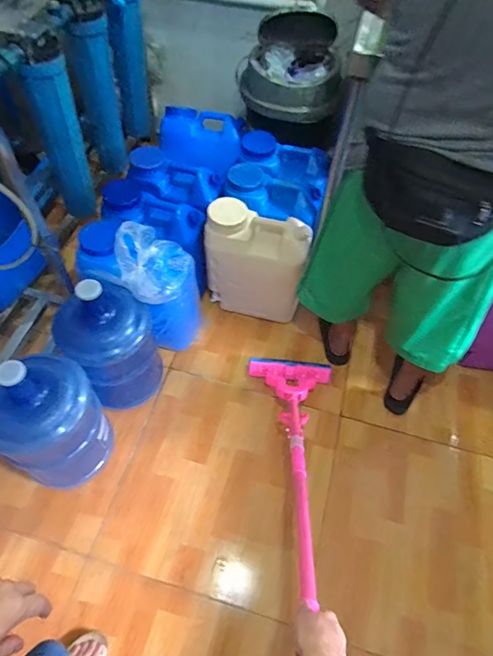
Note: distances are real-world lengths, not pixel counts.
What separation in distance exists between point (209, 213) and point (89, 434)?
0.729m

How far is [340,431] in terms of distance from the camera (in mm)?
1407

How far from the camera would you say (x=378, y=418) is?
143.4 cm

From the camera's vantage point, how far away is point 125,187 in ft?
4.751

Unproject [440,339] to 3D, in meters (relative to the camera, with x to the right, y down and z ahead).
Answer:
(0.490, 0.030, 1.070)

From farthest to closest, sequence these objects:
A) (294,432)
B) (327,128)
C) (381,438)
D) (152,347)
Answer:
(327,128), (381,438), (152,347), (294,432)

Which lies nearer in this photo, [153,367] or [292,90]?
[153,367]

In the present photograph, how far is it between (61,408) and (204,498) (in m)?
0.527

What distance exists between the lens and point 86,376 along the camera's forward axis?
1.084 meters

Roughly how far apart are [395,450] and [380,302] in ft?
1.839

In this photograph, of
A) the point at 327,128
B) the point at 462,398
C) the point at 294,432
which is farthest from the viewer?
the point at 327,128

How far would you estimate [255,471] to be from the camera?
1.354m

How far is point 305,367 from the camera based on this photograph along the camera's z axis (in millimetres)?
1460

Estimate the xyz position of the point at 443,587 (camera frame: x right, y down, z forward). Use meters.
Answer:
(0.543, 0.717, 1.167)

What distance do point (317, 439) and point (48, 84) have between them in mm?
1295

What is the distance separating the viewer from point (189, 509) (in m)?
1.252

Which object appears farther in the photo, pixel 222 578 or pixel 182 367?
pixel 182 367

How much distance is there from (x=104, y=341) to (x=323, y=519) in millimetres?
837

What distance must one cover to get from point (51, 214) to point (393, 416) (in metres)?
1.645

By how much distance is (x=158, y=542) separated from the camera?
121.1cm

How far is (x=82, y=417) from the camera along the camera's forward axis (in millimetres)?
1017

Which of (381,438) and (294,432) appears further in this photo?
(381,438)

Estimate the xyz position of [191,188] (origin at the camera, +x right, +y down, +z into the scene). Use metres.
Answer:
(-0.190, -0.481, 1.461)
